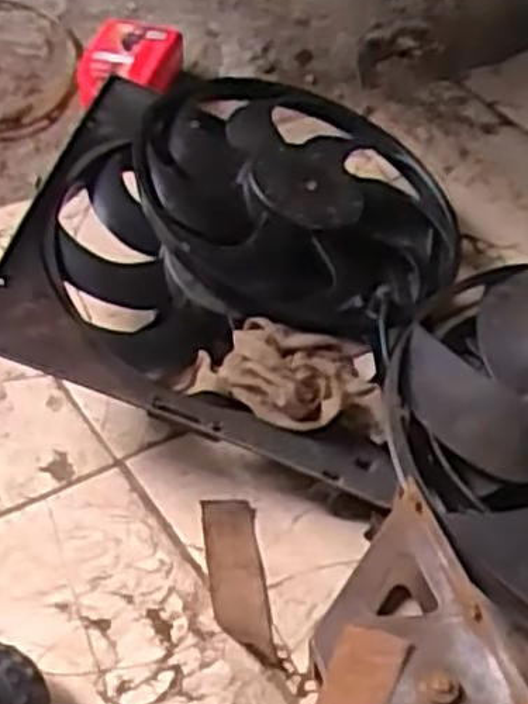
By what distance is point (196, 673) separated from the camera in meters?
0.793

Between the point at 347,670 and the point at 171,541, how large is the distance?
20.0 cm

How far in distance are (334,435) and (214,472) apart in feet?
0.384

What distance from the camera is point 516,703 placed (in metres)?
0.740

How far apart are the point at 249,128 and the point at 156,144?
4.44 inches

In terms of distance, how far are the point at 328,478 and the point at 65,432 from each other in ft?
0.812

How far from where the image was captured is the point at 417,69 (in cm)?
137.5

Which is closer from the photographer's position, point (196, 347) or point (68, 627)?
point (68, 627)

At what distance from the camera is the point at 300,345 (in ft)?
3.103

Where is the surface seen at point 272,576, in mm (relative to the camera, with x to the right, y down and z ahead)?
(7, 196, 864)

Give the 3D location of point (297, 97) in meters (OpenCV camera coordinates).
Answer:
(0.039, -0.293, 1.164)

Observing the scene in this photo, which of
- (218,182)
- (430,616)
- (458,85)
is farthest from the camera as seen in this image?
(458,85)

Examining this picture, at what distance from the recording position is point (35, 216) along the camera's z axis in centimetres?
95.8

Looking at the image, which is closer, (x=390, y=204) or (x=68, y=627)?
(x=68, y=627)

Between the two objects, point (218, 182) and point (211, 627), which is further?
point (218, 182)

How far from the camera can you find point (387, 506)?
873 mm

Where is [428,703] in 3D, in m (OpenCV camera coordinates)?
(0.123, 0.262, 0.736)

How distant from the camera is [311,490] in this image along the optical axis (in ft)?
2.912

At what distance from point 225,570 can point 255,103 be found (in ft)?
1.717

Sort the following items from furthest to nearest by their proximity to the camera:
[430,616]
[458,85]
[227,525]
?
[458,85] → [227,525] → [430,616]

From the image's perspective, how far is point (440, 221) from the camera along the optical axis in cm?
112.4

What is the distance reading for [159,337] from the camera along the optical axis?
96.0 centimetres

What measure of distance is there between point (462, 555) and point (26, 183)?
2.053 ft
